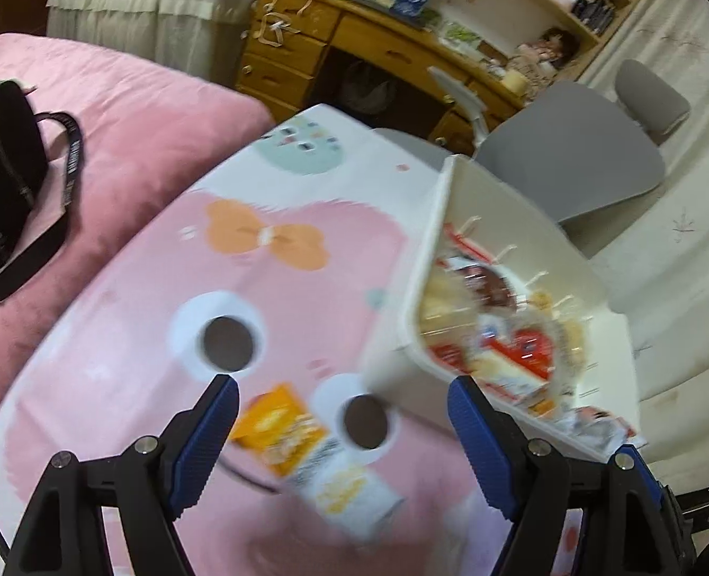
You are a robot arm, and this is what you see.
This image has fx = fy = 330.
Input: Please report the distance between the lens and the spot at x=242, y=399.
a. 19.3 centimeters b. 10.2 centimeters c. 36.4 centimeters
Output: a
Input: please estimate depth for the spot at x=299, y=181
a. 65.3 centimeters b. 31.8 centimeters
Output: b
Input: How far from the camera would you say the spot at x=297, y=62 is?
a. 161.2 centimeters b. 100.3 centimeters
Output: b
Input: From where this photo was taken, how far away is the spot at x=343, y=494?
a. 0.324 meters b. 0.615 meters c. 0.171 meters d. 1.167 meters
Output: c
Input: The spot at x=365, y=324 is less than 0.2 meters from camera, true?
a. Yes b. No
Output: b
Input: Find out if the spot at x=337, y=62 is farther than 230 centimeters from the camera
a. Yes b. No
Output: b
